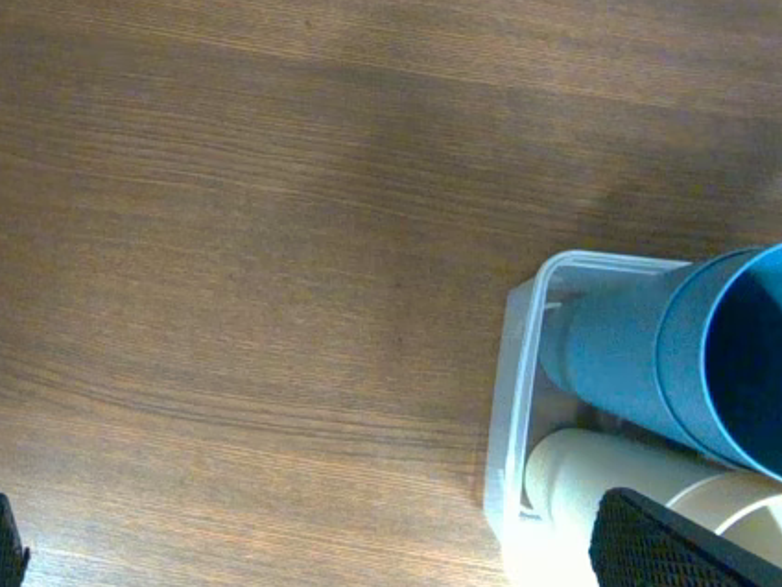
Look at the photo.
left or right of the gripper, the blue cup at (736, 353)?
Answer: It's right for the blue cup at (736, 353).
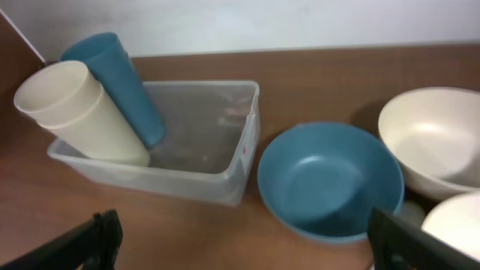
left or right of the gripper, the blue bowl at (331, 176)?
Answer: It's right for the blue bowl at (331, 176).
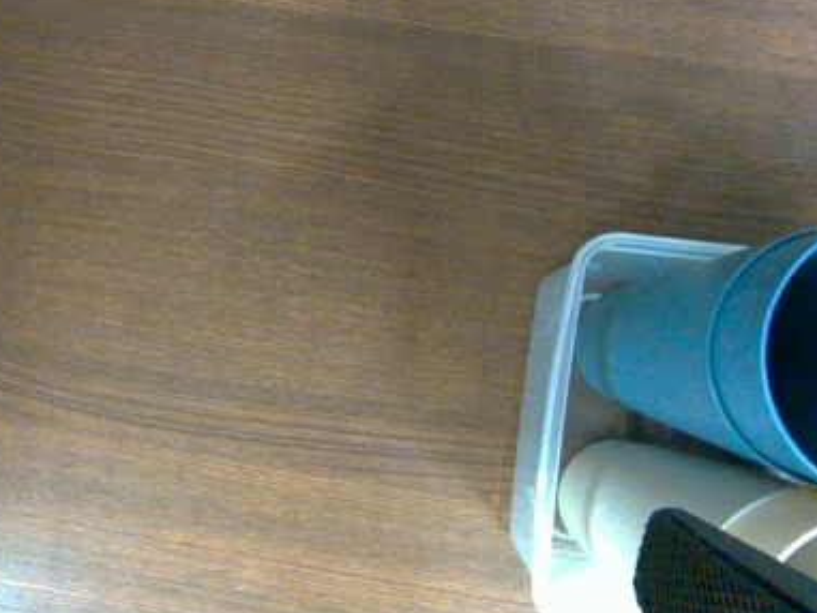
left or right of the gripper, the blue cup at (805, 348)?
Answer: It's right for the blue cup at (805, 348).
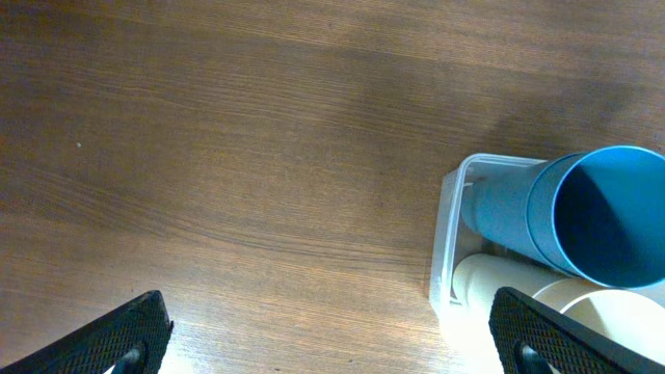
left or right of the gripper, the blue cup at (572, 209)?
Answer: It's right for the blue cup at (572, 209).
